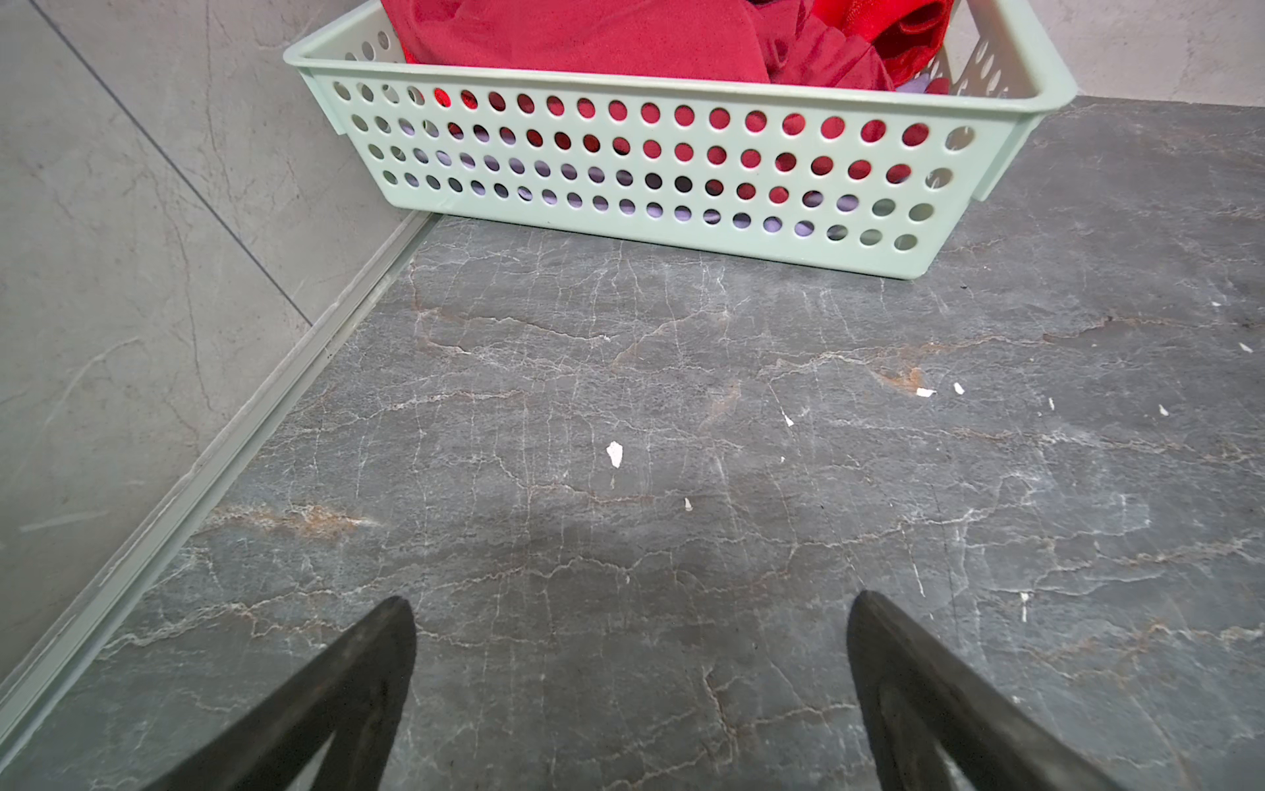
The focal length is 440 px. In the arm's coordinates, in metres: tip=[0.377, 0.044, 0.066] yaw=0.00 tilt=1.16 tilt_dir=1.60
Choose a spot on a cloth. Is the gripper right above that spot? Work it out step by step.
Cloth: at (700, 39)
Going straight down, the gripper lands at: (639, 678)
Error right in the image ≈ 0.035 m
Error up in the image ≈ 0.204 m
Image right, in the arm's axes = (cos(yaw), sin(yaw)) = (cos(0.00), sin(0.00)) = (1.000, 0.000)
Image up, in the arm's axes = (-sin(yaw), cos(yaw)) = (0.000, 1.000)
Move = error right × image right + error up × image up = 0.035 × (1.000, 0.000) + 0.204 × (0.000, 1.000) = (0.035, 0.204) m
Target = tip + move = (0.377, 0.044) + (0.035, 0.204) = (0.412, 0.248) m
Length of the move = √(0.035² + 0.204²) = 0.207 m
Lined up (within 0.02 m)? 0.207 ≥ 0.02, so no
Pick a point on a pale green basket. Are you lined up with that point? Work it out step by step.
Pale green basket: at (485, 160)
Going straight down, the gripper lands at: (639, 678)
Error right in the image ≈ -0.075 m
Error up in the image ≈ 0.214 m
Image right, in the arm's axes = (cos(yaw), sin(yaw)) = (cos(0.00), sin(0.00)) = (1.000, 0.000)
Image up, in the arm's axes = (-sin(yaw), cos(yaw)) = (0.000, 1.000)
Move = error right × image right + error up × image up = -0.075 × (1.000, 0.000) + 0.214 × (0.000, 1.000) = (-0.075, 0.214) m
Target = tip + move = (0.377, 0.044) + (-0.075, 0.214) = (0.302, 0.258) m
Length of the move = √((-0.075)² + 0.214²) = 0.227 m
Lined up (within 0.02 m)? 0.227 ≥ 0.02, so no
